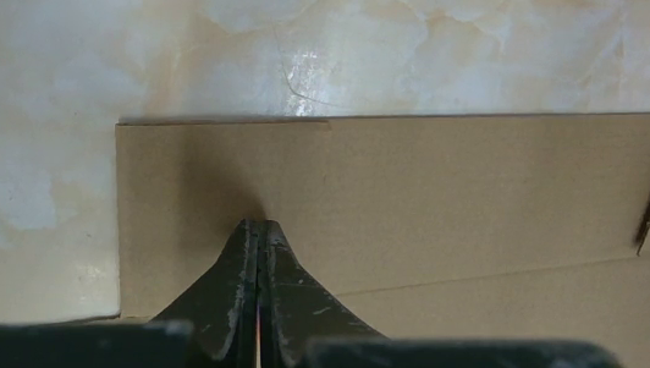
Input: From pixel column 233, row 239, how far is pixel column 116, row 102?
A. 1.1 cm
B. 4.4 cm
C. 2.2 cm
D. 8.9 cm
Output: B.
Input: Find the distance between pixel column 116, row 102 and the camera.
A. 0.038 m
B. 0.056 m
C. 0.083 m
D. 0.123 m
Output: D.
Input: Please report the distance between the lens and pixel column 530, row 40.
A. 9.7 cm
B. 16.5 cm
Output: B.
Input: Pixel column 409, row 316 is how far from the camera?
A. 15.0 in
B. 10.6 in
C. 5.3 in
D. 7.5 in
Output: D.
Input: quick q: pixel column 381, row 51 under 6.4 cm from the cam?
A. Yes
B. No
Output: B.
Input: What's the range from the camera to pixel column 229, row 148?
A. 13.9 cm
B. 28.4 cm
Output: A.
